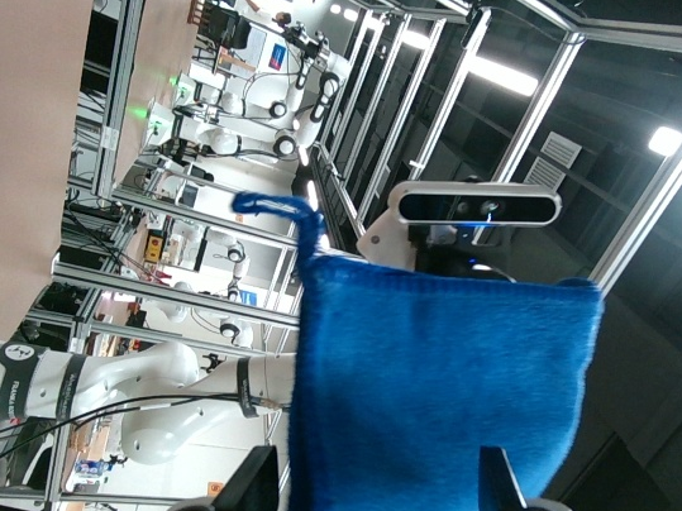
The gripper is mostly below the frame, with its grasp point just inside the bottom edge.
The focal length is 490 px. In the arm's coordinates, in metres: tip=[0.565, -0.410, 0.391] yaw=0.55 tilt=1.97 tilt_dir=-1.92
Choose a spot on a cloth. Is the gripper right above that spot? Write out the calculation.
Cloth: at (423, 371)
Where the gripper would land: (293, 480)
Offset right in the picture: about 0.017 m
Offset up in the picture: about -0.037 m (as if seen from straight overhead; perspective puts the point's pixel above the landing spot)
Picture right, in the arm's axes = (cos(yaw), sin(yaw)) = (cos(0.55), sin(0.55)) = (0.853, 0.523)
Picture up, in the arm's axes = (-sin(yaw), cos(yaw)) = (-0.523, 0.853)
Move = offset right * picture right + offset up * picture up = 0.017 * (0.853, 0.523) + (-0.037) * (-0.523, 0.853) = (0.034, -0.023) m
Goal = tip + move = (0.565, -0.410) + (0.034, -0.023) = (0.599, -0.433) m
Distance to move = sqrt(0.034^2 + (-0.023)^2) = 0.041 m
Lined up (within 0.02 m)? 0.041 >= 0.02, so no
